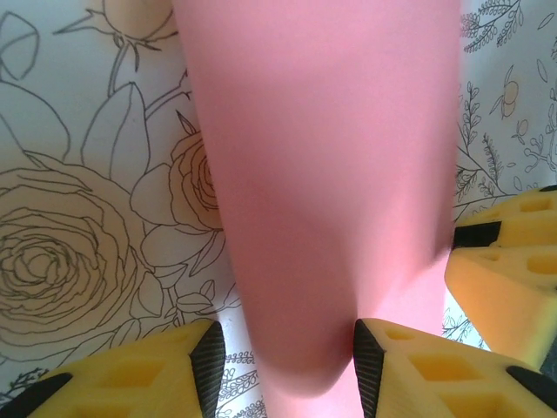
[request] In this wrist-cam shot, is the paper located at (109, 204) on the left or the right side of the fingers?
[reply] left
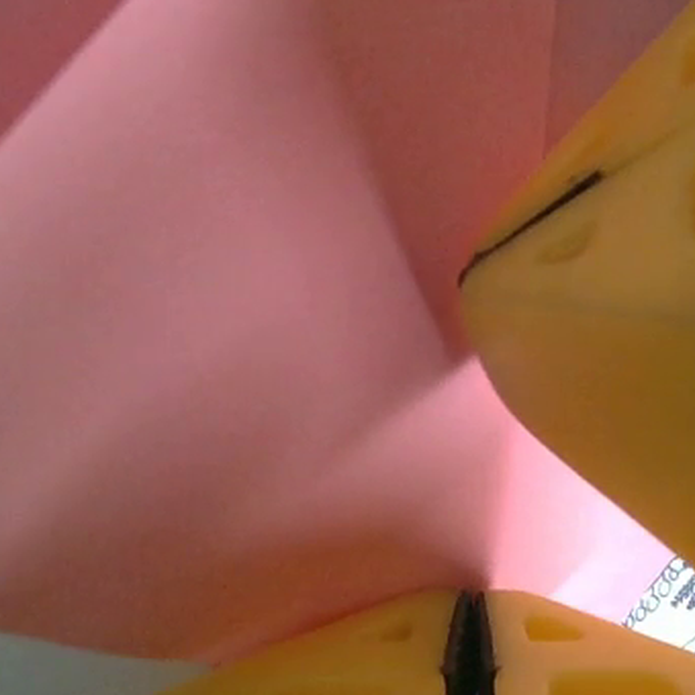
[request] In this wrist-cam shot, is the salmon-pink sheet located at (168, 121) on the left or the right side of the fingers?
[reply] left
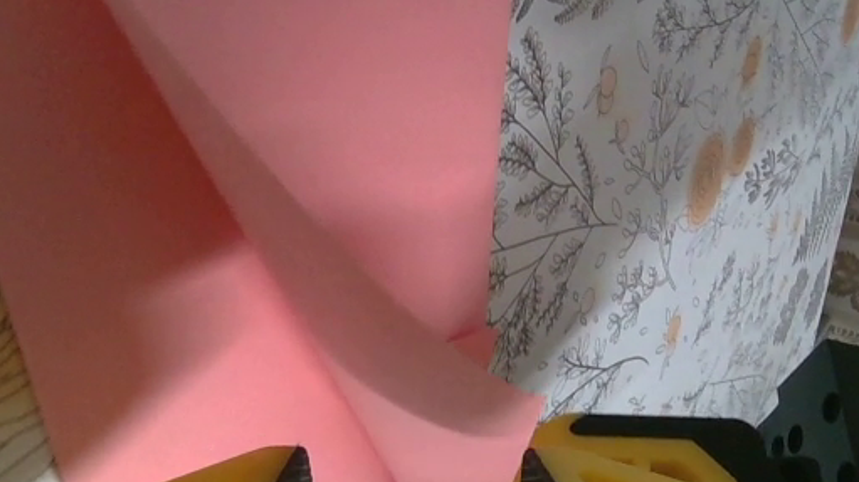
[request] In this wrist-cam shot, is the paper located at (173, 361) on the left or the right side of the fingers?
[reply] left
